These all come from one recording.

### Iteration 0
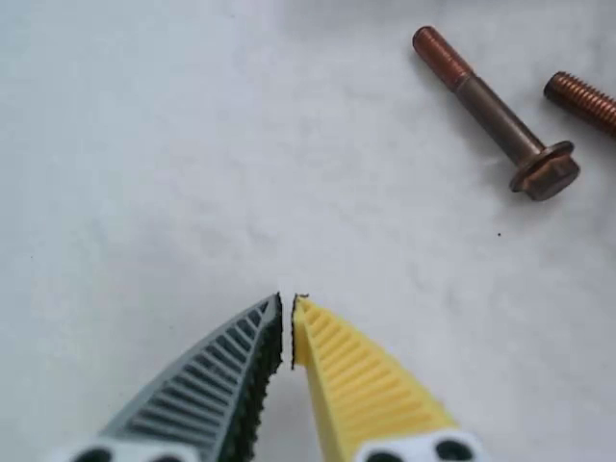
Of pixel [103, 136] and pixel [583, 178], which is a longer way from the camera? Pixel [103, 136] is further.

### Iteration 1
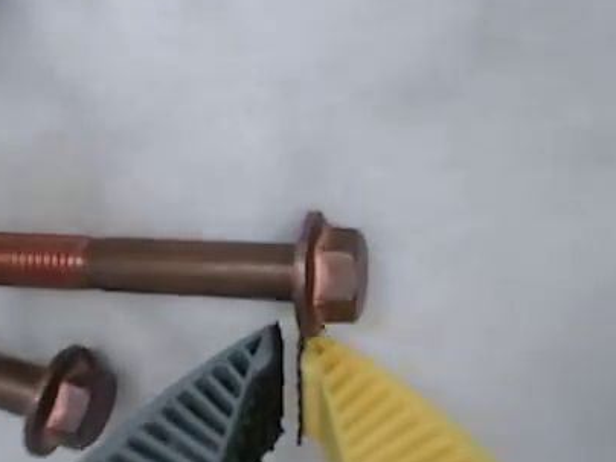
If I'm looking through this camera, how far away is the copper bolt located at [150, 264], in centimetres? Looks like 14.2 centimeters.
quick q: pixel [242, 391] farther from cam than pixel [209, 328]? nope
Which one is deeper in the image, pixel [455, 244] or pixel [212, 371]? Pixel [455, 244] is farther.

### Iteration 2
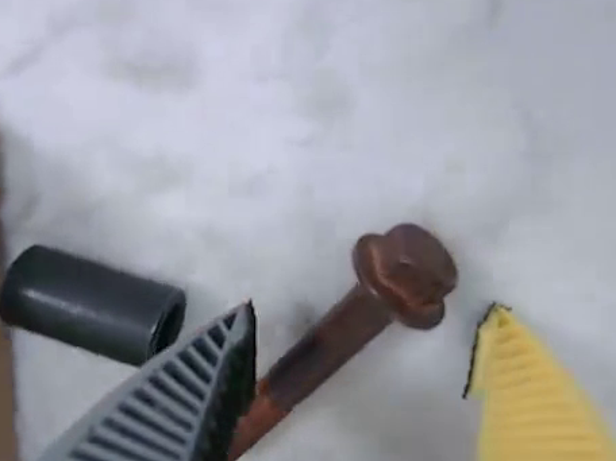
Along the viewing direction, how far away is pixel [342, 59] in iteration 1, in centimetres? 12.8 centimeters.
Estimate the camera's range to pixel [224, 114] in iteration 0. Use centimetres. 21.7 centimeters from the camera.

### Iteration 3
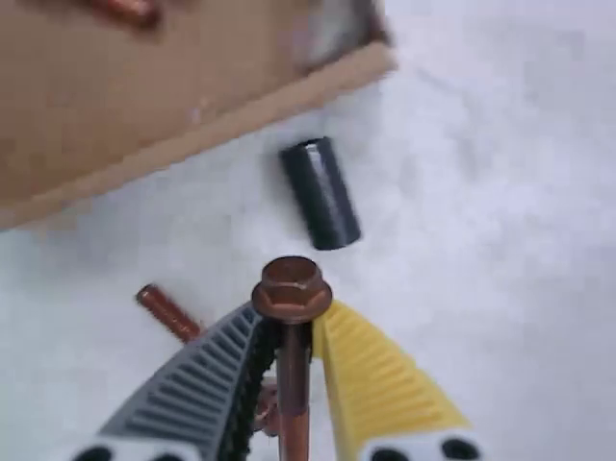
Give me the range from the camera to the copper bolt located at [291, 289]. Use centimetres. It's 11.1 centimeters away.
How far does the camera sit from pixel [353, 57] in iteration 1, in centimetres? About 12.8 centimeters.

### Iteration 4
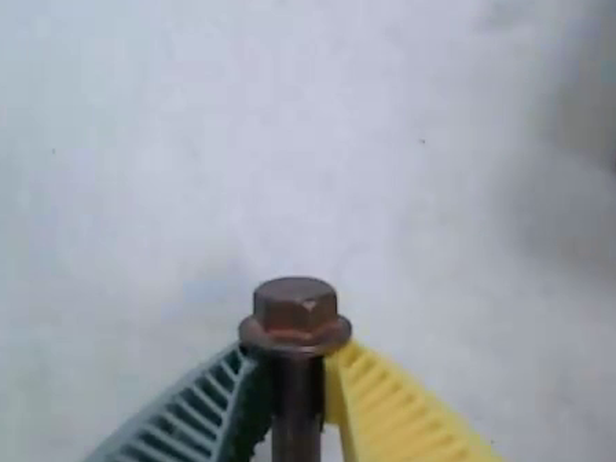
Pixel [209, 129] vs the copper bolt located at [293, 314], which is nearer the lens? Closer: the copper bolt located at [293, 314]
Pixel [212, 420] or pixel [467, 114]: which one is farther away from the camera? I'd go with pixel [467, 114].
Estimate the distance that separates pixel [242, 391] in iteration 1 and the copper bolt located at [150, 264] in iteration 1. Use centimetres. 4.3 centimeters or so.
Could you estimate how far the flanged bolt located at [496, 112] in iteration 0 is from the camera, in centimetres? I'd estimate 15.4 centimeters.
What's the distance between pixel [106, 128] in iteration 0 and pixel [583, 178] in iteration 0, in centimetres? The distance is about 23.8 centimeters.
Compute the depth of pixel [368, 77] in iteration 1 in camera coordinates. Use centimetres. Maybe 12.9 centimeters.
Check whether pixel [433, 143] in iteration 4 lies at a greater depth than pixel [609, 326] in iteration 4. yep
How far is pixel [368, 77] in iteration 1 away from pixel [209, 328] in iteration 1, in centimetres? Somewhere around 6.6 centimeters.
